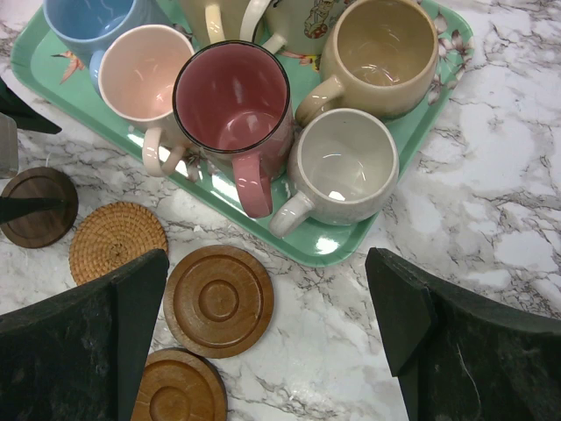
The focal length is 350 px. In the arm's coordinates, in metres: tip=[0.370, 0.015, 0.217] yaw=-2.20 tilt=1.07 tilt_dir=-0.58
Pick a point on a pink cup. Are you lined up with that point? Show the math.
Pink cup: pixel (232, 109)
Going straight down, the gripper lands at: (288, 268)
Error right in the image ≈ -0.051 m
Error up in the image ≈ 0.152 m
Image right, in the arm's axes = (cos(yaw), sin(yaw)) = (cos(-2.20), sin(-2.20)) = (-0.589, -0.808)
Image up, in the arm's axes = (-sin(yaw), cos(yaw)) = (0.808, -0.589)
Move = error right × image right + error up × image up = -0.051 × (-0.589, -0.808) + 0.152 × (0.808, -0.589) = (0.153, -0.048) m
Goal = tip + move = (0.370, 0.015) + (0.153, -0.048) = (0.523, -0.033) m
Length of the move = √(0.153² + (-0.048)²) = 0.160 m
Lined up (within 0.02 m)? 0.160 ≥ 0.02, so no
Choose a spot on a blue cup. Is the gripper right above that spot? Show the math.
Blue cup: pixel (88, 25)
Going straight down, the gripper lands at: (288, 268)
Error right in the image ≈ -0.196 m
Error up in the image ≈ 0.241 m
Image right, in the arm's axes = (cos(yaw), sin(yaw)) = (cos(-2.20), sin(-2.20)) = (-0.589, -0.808)
Image up, in the arm's axes = (-sin(yaw), cos(yaw)) = (0.808, -0.589)
Move = error right × image right + error up × image up = -0.196 × (-0.589, -0.808) + 0.241 × (0.808, -0.589) = (0.310, 0.016) m
Goal = tip + move = (0.370, 0.015) + (0.310, 0.016) = (0.680, 0.031) m
Length of the move = √(0.310² + 0.016²) = 0.310 m
Lined up (within 0.02 m)? 0.310 ≥ 0.02, so no
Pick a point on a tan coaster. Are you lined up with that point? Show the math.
Tan coaster: pixel (119, 231)
Going straight down, the gripper lands at: (288, 268)
Error right in the image ≈ -0.178 m
Error up in the image ≈ 0.039 m
Image right, in the arm's axes = (cos(yaw), sin(yaw)) = (cos(-2.20), sin(-2.20)) = (-0.589, -0.808)
Image up, in the arm's axes = (-sin(yaw), cos(yaw)) = (0.808, -0.589)
Move = error right × image right + error up × image up = -0.178 × (-0.589, -0.808) + 0.039 × (0.808, -0.589) = (0.136, 0.121) m
Goal = tip + move = (0.370, 0.015) + (0.136, 0.121) = (0.506, 0.136) m
Length of the move = √(0.136² + 0.121²) = 0.182 m
Lined up (within 0.02 m)? 0.182 ≥ 0.02, so no
